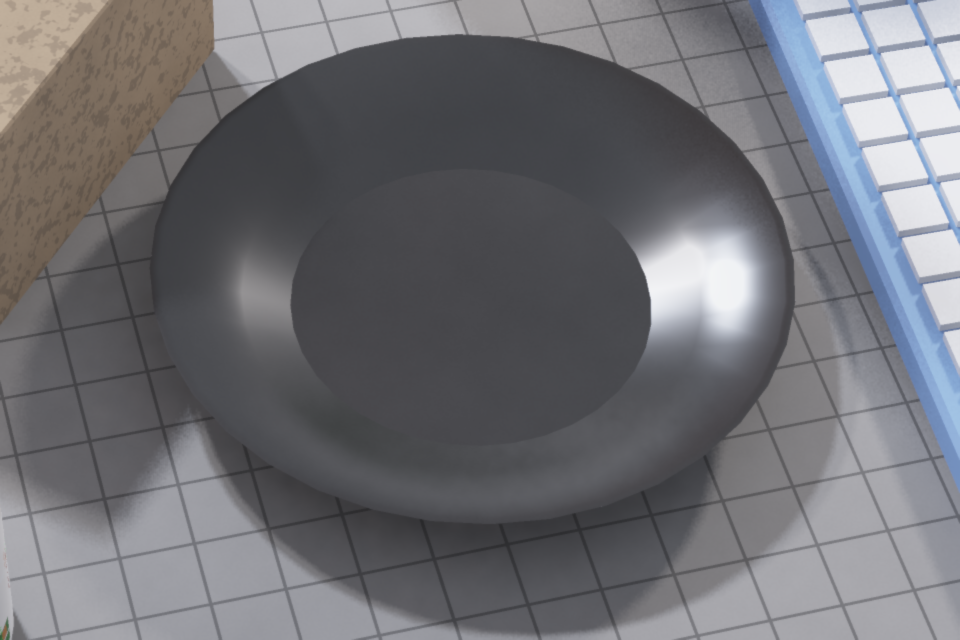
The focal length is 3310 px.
In this image, the depth of pixel (843, 351) is roughly 0.99 meters.
The plate located at (472, 279) has a depth from the camera of 1.00 meters.
Measured point to point, the plate located at (472, 279) and pixel (843, 351) are 0.11 meters apart.
